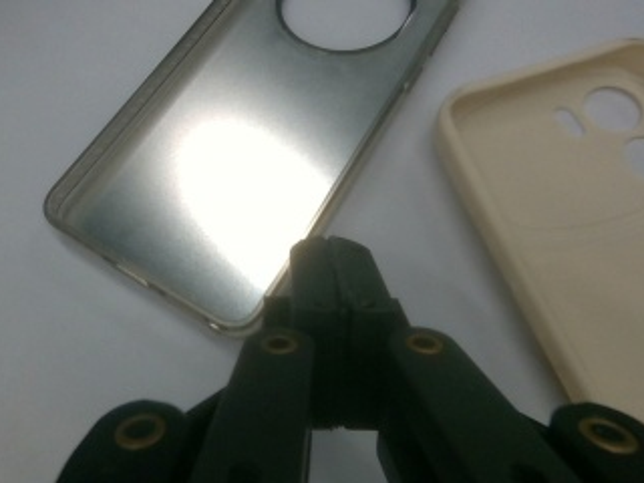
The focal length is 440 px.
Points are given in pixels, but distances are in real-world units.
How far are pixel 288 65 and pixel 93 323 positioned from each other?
11.0 cm

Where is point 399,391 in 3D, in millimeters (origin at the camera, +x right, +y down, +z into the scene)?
(11, 22, 67)

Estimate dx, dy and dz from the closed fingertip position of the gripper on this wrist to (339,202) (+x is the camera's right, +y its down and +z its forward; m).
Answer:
(0.006, -0.019, 0.026)

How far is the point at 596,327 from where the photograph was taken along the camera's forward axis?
0.411 feet

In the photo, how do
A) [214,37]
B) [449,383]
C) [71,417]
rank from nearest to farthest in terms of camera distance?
1. [449,383]
2. [71,417]
3. [214,37]

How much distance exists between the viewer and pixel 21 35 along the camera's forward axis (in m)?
0.165

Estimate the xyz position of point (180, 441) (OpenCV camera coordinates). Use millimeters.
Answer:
(-17, 25, 52)

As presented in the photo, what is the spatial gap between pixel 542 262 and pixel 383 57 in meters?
0.089

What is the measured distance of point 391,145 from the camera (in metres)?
0.147

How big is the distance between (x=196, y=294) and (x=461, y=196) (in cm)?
8.7

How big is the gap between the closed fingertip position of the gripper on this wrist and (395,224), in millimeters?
35

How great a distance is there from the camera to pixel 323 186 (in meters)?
0.141

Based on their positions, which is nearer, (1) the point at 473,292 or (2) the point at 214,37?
(1) the point at 473,292

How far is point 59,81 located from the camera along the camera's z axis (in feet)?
0.513

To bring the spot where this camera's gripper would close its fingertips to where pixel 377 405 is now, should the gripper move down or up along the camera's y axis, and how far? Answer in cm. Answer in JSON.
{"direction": "down", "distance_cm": 2.1}

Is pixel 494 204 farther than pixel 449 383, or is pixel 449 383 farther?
pixel 494 204

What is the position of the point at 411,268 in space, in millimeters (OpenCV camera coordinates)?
(26, 8, 131)

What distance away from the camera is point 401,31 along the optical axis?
0.165 meters

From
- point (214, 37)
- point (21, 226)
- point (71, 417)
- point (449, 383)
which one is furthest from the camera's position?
point (214, 37)

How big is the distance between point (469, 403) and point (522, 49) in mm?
148

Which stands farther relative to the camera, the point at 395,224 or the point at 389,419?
the point at 395,224

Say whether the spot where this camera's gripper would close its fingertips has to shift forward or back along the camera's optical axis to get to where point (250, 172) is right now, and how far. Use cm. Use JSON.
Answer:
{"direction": "forward", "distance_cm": 3.0}

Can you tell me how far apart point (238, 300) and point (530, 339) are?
0.082 m

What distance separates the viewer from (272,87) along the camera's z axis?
0.511 ft

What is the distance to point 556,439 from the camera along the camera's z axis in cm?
5.7

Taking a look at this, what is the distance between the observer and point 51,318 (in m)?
0.124

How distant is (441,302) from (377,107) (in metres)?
0.070
